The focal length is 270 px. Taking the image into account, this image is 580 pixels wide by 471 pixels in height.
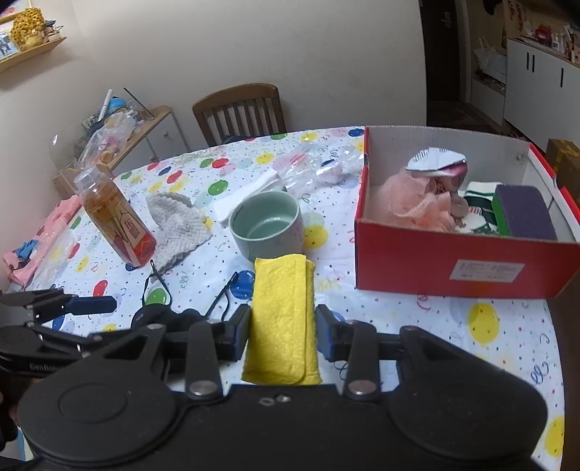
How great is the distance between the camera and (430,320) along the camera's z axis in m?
0.25

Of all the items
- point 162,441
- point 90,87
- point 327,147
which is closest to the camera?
point 162,441

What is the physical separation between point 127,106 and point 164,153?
1.164 ft

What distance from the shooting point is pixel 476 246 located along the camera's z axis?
0.19 metres

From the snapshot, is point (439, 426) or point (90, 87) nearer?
point (439, 426)

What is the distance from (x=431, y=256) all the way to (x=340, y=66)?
3.743 feet

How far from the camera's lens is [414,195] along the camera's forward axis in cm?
25.7

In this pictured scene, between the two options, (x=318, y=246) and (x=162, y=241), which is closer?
(x=318, y=246)

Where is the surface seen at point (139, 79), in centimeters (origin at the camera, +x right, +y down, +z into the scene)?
(-73.4, -84.7, 102.1)

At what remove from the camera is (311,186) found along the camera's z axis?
0.45m

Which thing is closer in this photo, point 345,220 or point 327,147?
point 345,220

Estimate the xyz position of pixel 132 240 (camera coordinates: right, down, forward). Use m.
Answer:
(-0.243, -0.012, 0.381)

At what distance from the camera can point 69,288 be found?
0.42 meters

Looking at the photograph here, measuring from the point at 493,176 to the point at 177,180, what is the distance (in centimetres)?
64.5

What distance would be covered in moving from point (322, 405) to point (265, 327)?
80 millimetres

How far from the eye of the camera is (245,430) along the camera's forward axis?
0.144 feet

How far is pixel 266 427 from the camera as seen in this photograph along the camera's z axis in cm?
4.5

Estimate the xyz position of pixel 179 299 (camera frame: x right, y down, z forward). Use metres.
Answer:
(-0.145, 0.071, 0.345)

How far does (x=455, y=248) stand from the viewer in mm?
201

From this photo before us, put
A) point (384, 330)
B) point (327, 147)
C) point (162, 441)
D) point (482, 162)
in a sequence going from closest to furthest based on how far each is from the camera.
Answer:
1. point (162, 441)
2. point (384, 330)
3. point (482, 162)
4. point (327, 147)

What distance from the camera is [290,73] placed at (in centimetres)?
104.3

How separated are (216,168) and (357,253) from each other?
1.428ft

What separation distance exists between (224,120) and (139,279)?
107.3 centimetres
